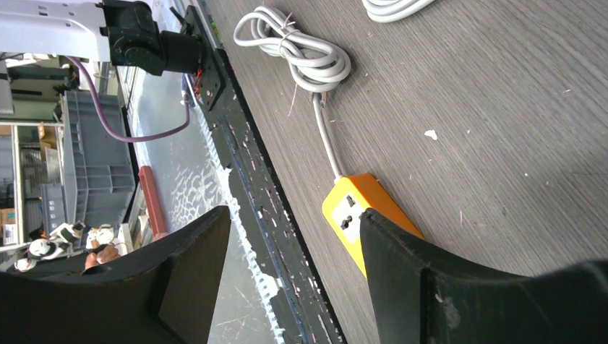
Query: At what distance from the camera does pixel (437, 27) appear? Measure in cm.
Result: 23.0 cm.
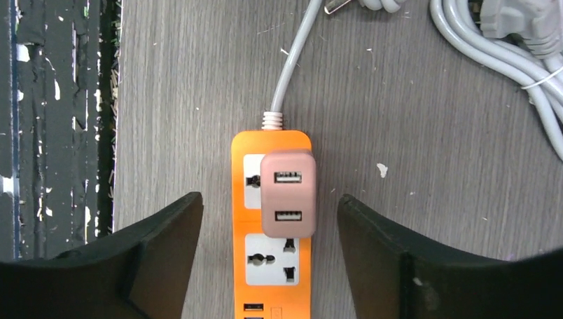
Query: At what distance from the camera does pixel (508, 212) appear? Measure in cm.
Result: 21.7 cm.
